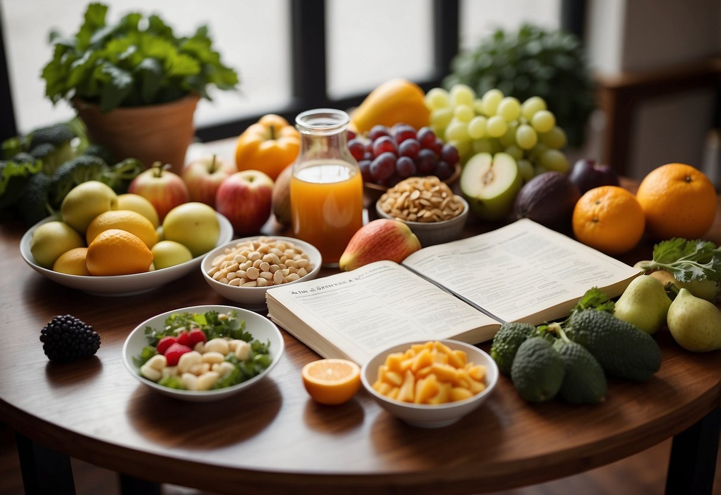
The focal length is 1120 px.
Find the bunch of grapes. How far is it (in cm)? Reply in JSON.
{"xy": [499, 127], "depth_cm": 134.6}
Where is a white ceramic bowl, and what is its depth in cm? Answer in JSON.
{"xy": [119, 280], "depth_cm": 111.5}
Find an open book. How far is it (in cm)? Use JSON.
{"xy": [447, 291], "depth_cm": 111.4}
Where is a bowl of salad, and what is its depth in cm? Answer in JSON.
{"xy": [203, 351], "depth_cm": 98.8}
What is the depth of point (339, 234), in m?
1.206
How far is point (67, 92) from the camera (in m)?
1.363
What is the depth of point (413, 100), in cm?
146.8
